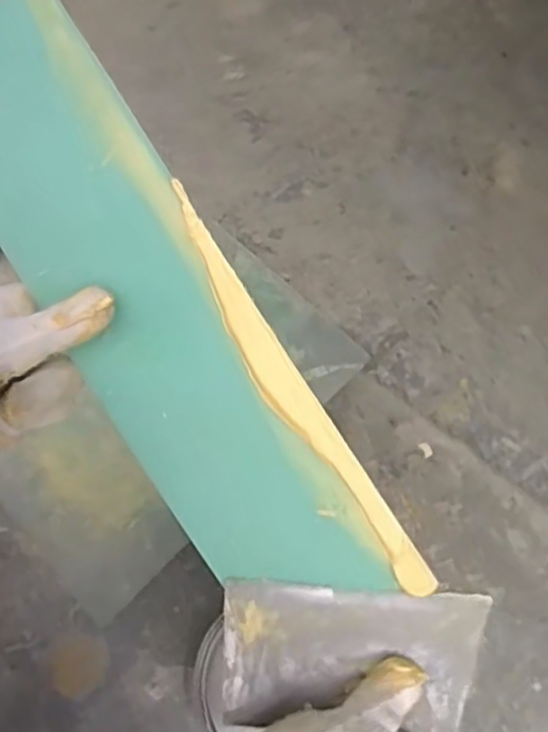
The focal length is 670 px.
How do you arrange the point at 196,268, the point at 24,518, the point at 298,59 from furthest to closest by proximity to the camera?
the point at 298,59 > the point at 24,518 > the point at 196,268

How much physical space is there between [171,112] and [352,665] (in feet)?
2.399

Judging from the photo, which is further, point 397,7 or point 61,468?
point 397,7

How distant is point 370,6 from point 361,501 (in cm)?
85.4

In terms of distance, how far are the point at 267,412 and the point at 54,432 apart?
449 millimetres

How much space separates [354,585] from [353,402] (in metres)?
0.419

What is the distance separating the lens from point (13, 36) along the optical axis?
325 millimetres

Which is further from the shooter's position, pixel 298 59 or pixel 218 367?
pixel 298 59

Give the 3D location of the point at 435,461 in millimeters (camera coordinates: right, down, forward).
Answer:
(171, 102, 803)

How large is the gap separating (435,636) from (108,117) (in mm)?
334

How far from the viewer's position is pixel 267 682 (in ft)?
1.282

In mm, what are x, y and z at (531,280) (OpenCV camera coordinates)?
(305, -110, 889)

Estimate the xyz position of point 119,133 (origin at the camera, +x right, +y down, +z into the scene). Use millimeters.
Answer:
(-83, -125, 341)

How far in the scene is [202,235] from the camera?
13.70 inches

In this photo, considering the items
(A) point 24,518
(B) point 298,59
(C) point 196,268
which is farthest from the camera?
(B) point 298,59

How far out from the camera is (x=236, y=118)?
35.53 inches

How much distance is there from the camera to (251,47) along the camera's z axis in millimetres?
946

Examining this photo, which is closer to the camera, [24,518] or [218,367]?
[218,367]

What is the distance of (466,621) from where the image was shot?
1.329ft

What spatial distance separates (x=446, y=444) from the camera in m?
0.809

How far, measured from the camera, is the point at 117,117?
340 millimetres

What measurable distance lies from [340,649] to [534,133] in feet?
2.630

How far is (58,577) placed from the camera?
0.694 metres
